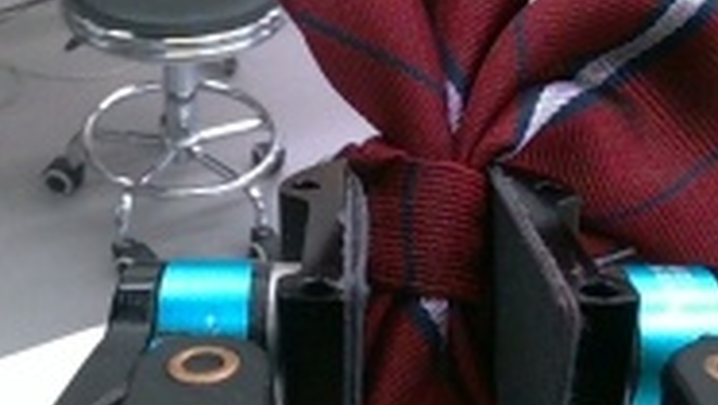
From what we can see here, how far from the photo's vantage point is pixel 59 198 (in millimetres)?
1395

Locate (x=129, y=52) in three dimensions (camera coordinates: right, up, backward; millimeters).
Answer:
(-295, 193, -1067)

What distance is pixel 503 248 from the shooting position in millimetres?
96

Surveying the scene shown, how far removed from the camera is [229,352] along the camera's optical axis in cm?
7.4

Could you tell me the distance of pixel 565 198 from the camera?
96 mm

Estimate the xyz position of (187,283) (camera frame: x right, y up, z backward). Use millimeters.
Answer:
(-18, -9, -88)

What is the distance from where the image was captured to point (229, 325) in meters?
0.086

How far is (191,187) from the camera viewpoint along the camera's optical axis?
1418 millimetres

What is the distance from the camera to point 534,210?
0.093 meters

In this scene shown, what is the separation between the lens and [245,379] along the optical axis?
0.232 ft

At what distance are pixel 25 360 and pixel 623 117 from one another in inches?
13.39

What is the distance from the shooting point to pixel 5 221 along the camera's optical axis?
1336mm

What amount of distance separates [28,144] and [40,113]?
0.104 meters

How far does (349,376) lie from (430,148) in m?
0.036

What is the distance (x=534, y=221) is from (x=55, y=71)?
68.78 inches

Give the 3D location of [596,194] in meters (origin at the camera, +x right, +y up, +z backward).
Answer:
(0.027, 0.001, -0.097)

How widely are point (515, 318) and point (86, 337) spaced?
33.3 cm
